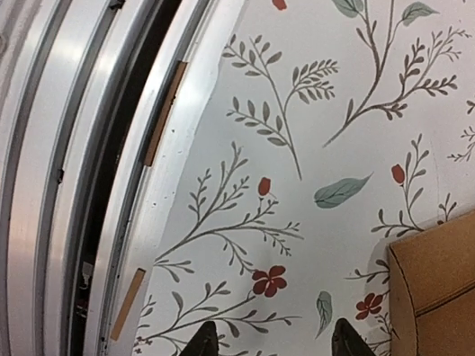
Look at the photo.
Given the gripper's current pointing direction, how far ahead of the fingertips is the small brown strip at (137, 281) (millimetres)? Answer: 46 mm
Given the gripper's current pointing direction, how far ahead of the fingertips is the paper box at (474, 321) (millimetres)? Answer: 28 mm
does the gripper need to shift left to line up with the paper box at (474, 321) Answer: no
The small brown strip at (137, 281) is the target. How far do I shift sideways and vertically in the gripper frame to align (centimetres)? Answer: left: 7.1 cm, then down: 2.4 cm
